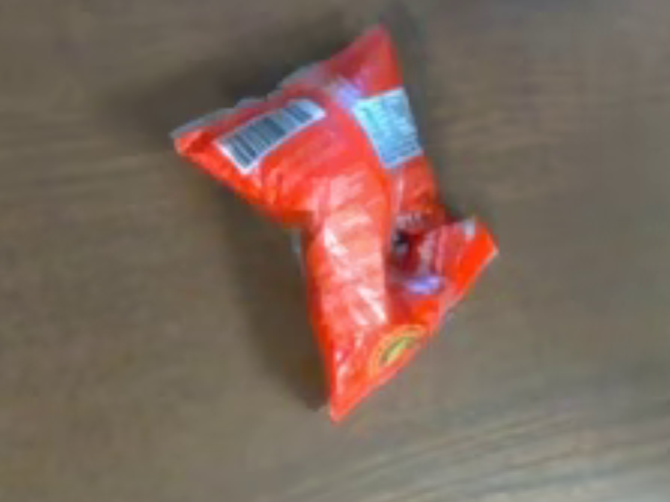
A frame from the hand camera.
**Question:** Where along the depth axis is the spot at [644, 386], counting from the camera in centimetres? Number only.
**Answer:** 48.6

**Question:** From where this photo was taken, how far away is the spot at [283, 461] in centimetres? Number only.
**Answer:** 44.5

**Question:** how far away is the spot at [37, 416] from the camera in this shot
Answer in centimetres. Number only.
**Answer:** 42.4

